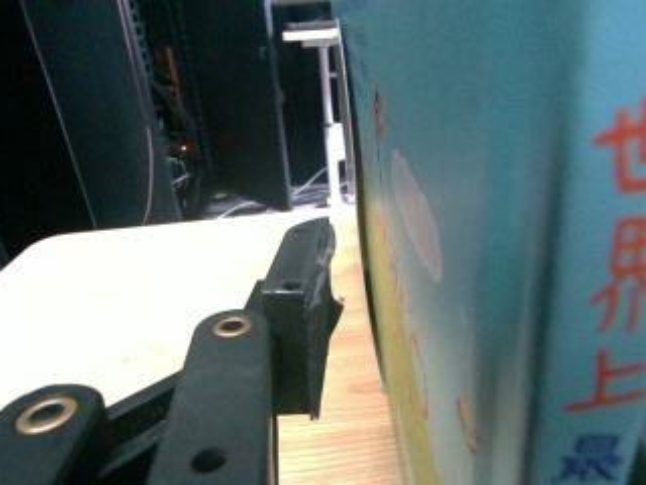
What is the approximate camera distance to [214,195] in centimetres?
210.3

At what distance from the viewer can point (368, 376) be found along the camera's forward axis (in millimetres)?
235

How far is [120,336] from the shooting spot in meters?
0.290

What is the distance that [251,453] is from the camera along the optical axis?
0.052 m

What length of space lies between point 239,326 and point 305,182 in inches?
77.36

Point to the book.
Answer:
(491, 233)

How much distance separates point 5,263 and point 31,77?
19.57 inches

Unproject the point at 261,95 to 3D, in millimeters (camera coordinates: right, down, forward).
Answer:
(-214, -516, 1565)

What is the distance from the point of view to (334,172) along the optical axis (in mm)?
1866

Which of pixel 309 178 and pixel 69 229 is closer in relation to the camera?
pixel 69 229

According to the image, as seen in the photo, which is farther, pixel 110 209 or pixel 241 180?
pixel 241 180

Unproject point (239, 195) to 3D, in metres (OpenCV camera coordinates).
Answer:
(-0.364, -0.208, 1.961)

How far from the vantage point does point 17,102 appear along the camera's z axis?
1233 mm

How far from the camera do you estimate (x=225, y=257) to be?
37.1 centimetres

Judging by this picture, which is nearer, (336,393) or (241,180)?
(336,393)

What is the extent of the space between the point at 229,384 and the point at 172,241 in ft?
1.207

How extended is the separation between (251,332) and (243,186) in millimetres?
1870

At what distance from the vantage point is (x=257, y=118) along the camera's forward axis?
1629 millimetres
